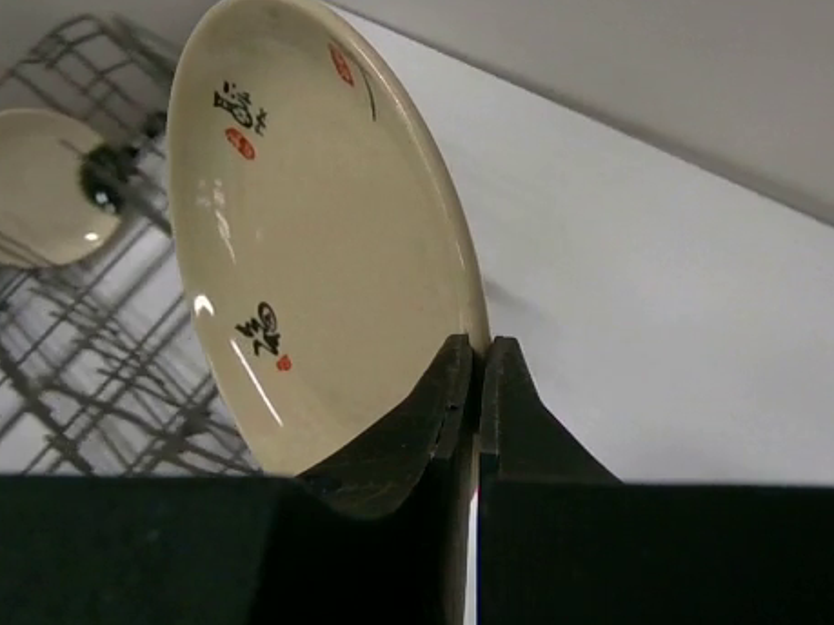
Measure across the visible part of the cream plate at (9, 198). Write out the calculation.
Real size ≈ 14.4 cm
Edge pixels: (7, 112), (38, 263)
Size in pixels = √((38 - 7)² + (263 - 112)²) = 154 px
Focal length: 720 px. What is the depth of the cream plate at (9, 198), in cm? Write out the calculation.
Distance = focal length × real size / size in pixels = 720 × 14.4 / 154 = 67.3 cm
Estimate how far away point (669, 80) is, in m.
0.52
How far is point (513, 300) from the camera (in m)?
0.57
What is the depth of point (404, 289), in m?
0.18
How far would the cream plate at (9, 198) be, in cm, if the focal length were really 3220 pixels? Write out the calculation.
Distance = focal length × real size / size in pixels = 3220 × 14.4 / 154 = 301.1 cm
